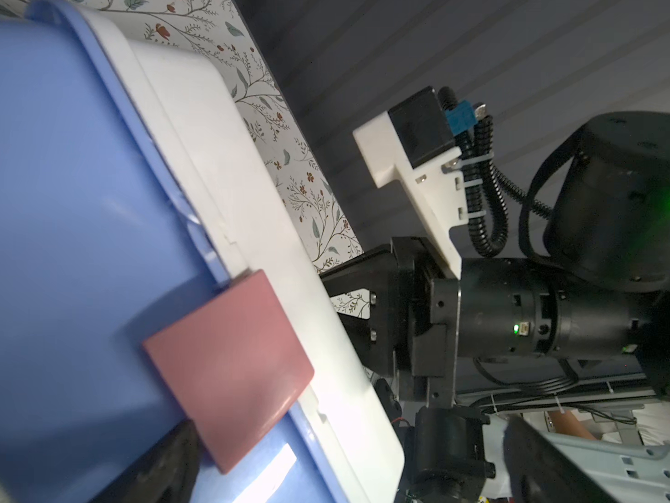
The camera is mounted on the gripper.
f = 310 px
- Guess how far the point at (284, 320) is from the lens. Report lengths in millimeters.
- Around 117 millimeters.
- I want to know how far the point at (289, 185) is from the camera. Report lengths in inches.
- Around 17.4 inches.
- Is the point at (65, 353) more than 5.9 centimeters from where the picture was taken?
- Yes.
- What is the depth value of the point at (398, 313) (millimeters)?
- Around 169 millimeters.
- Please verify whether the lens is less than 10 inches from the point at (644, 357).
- Yes.
